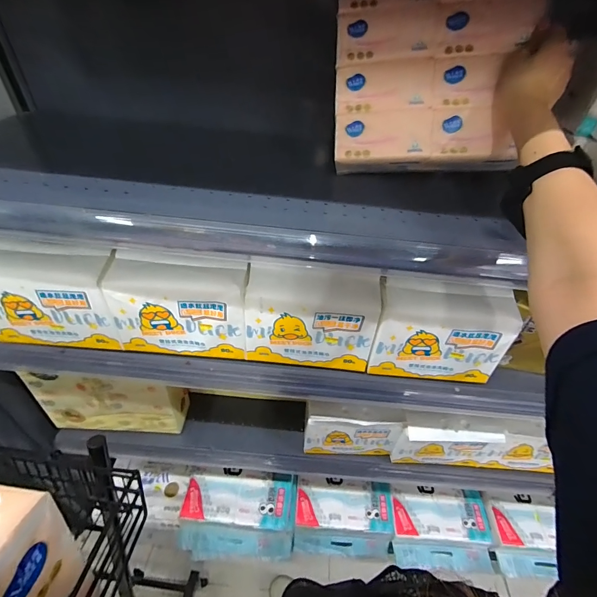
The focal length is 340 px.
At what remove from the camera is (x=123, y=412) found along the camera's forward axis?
792 mm

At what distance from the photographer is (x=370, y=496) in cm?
109.9

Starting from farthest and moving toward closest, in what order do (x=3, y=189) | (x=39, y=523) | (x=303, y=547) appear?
1. (x=303, y=547)
2. (x=3, y=189)
3. (x=39, y=523)

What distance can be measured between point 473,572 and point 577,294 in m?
1.157

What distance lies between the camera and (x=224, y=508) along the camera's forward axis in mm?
980

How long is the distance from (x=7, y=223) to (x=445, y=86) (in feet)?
1.868

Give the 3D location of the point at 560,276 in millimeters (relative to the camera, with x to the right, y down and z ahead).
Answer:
(213, -18, 265)

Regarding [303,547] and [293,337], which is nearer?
[293,337]

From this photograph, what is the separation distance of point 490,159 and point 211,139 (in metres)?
0.472

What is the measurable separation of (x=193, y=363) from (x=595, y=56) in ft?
2.405

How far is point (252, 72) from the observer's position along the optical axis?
23.27 inches

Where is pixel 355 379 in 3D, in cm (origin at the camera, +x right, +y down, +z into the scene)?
(10.3, 14.4, 60.3)

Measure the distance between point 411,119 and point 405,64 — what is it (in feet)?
0.227

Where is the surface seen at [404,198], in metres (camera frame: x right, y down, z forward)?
(0.169, -0.158, 0.522)

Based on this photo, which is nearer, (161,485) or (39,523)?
(39,523)

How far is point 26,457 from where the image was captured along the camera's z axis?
0.489 metres

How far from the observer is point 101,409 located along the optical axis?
790mm

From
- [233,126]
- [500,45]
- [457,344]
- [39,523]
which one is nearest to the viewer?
[39,523]

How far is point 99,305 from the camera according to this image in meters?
0.530

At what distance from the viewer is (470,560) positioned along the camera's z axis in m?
1.019

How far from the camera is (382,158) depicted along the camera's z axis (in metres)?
0.443

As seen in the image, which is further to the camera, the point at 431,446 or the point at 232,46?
the point at 431,446

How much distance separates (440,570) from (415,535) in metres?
0.120
